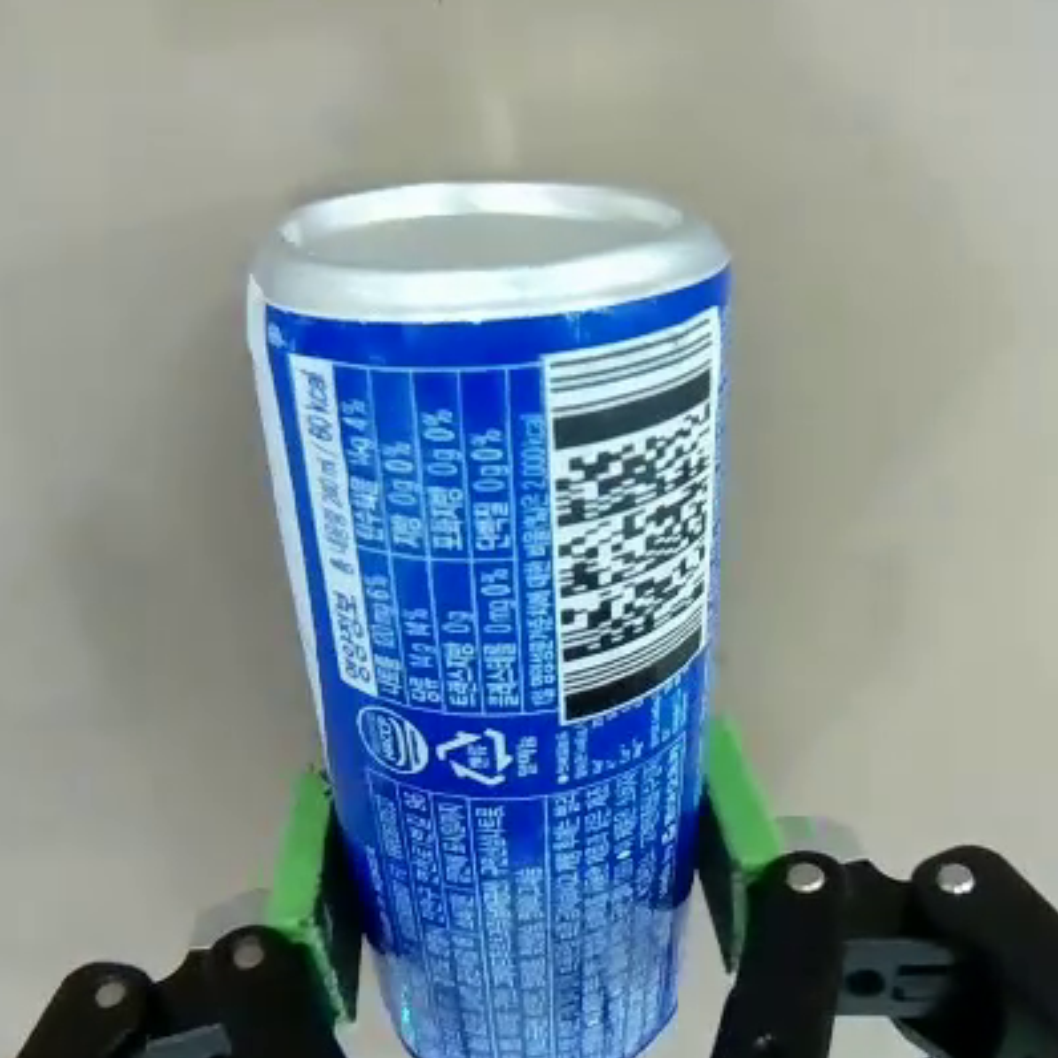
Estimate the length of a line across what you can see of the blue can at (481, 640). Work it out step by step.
True size ≈ 4.9 cm
Endpoints: (304, 640), (716, 640)
Size in the image = 716 − 304 = 412 px
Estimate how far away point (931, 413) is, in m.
0.153
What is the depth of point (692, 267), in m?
0.089
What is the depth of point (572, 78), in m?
0.122
